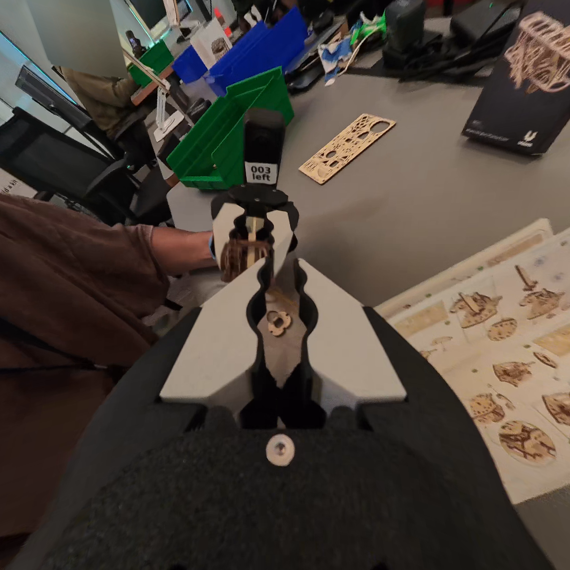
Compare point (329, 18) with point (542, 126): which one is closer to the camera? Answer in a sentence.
Point (542, 126) sits closer.

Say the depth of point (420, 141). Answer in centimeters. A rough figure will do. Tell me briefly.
Somewhere near 38 centimeters.

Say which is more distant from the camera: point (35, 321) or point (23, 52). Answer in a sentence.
I think point (23, 52).

